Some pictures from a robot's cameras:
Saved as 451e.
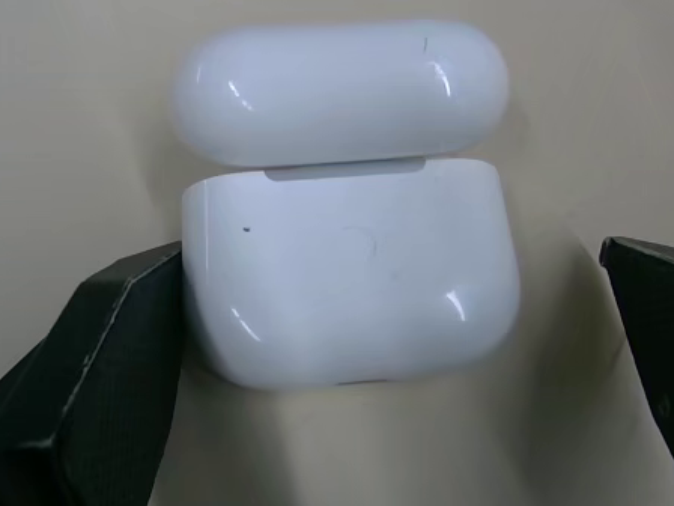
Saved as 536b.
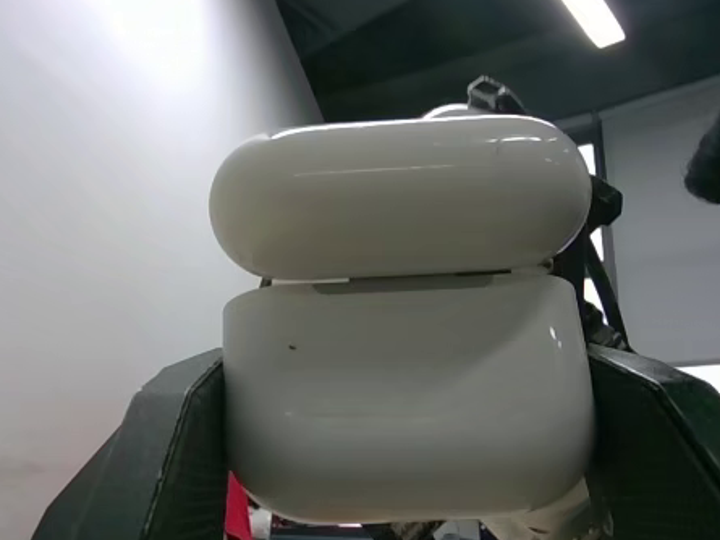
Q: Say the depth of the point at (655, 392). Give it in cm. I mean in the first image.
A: 8.5 cm
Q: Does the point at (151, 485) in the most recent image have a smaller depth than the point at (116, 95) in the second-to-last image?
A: yes
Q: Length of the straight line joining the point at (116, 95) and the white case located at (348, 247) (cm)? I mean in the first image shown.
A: 5.6 cm
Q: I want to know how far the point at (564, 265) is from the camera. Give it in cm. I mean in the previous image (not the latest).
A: 10.4 cm
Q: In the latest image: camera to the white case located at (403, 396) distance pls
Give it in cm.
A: 8.8 cm
